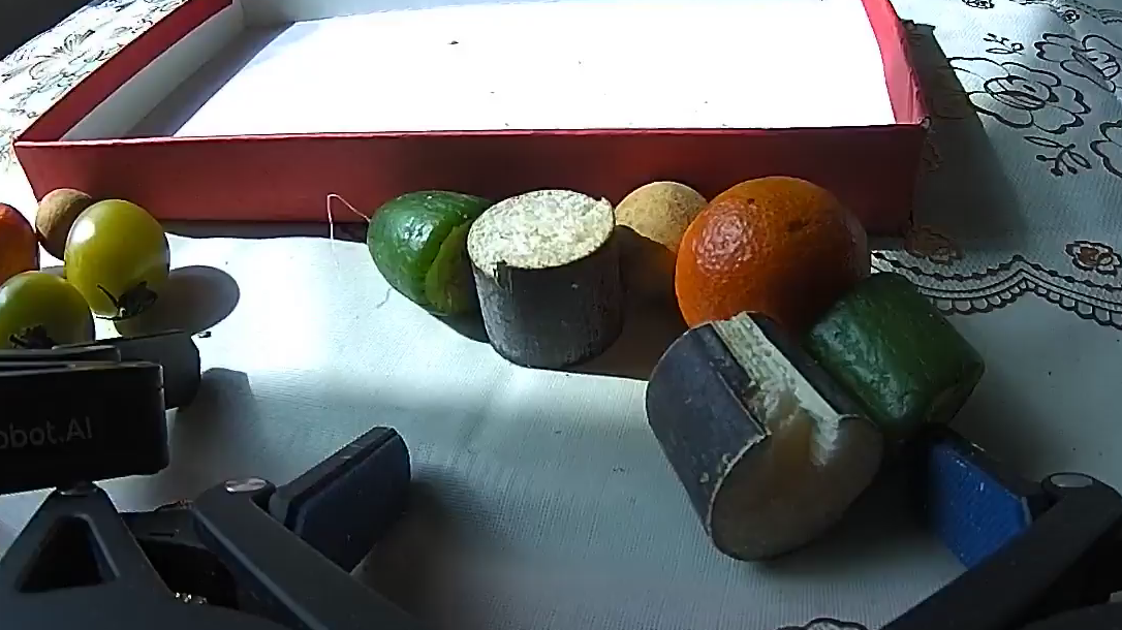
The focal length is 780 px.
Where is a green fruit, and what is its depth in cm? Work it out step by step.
Pixel: (416, 237)
Edge pixels: (416, 302), (432, 190)
Span in pixels = sqrt((432 - 416)**2 + (302 - 190)**2) = 113 px
Actual span ~ 2.8 cm
Distance = focal length * actual span / span in pixels = 780 * 2.8 / 113 = 19.3 cm
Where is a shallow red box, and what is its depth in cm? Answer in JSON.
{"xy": [295, 83], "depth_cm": 30.4}
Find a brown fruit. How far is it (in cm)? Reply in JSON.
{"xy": [55, 213], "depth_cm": 19.8}
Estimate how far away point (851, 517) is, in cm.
13.9
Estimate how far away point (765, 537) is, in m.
0.13
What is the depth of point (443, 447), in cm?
15.7
